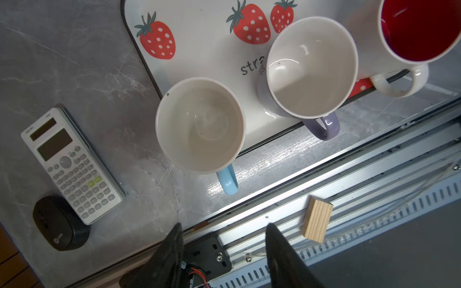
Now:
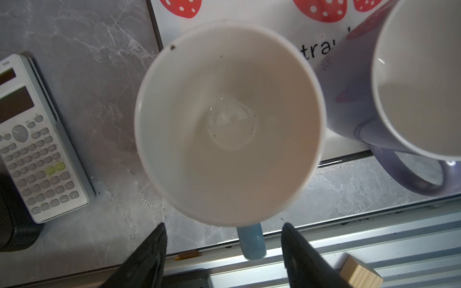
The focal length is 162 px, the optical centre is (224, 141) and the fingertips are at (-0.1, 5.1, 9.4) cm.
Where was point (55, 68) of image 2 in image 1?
[81, 111]
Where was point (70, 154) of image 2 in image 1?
[103, 169]
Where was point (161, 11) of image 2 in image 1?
[149, 58]
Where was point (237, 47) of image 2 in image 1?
[198, 86]
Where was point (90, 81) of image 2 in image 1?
[108, 115]
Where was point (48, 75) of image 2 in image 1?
[76, 117]
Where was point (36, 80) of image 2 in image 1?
[70, 122]
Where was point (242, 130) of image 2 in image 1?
[219, 126]
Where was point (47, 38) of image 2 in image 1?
[72, 91]
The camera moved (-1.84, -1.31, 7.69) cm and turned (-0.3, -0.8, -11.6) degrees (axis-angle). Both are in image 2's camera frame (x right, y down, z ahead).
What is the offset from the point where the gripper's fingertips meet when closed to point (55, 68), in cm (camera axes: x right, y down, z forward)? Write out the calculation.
Same point in image 1: (81, 111)
Lens distortion: small
Corrected for the turn = (81, 111) rotated by (0.3, 0.8, 11.6) degrees = (94, 83)
Parallax in x = 94 − 55 = 39 px
Pixels from centre = 94 − 224 = -130 px
Depth = (focal length × move right − pixels from centre × move ahead) / parallax = (162 × (-1.84) − (-130) × 7.69) / 39 = (-298.08 − (-999.7)) / 39 = 701.62 / 39 = 18.0 cm
Right of the camera ≈ -18.9 cm
Down from the camera ≈ -7.6 cm
Offset = (right, down, depth) − fingertips = (-18.9, -7.6, 18.0) − (-0.1, 5.1, 9.4) = (-18.8, -12.7, 8.6) cm
If I closed now, would that point be between the fingertips? no
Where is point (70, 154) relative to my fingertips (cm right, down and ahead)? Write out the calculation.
Same point in image 1: (103, 169)
Lens distortion: small
Corrected for the turn = (103, 169) rotated by (0.3, 0.8, 11.6) degrees = (104, 143)
Parallax in x = 104 − 70 = 34 px
Pixels from centre = 104 − 224 = -120 px
Depth = (focal length × move right − pixels from centre × move ahead) / parallax = (162 × (-1.84) − (-120) × 7.69) / 34 = (-298.08 − (-922.8)) / 34 = 624.72 / 34 = 18.4 cm
Right of the camera = (x − centre x) × depth / focal length = (70 − 224) × 18.4 / 162 = -17.5 cm
Down from the camera = (y − centre y) × depth / focal length = (154 − 141) × 18.4 / 162 = 1.5 cm
Offset = (right, down, depth) − fingertips = (-17.5, 1.5, 18.4) − (-0.1, 5.1, 9.4) = (-17.4, -3.6, 9.0) cm
If I closed now, would that point be between the fingertips? no
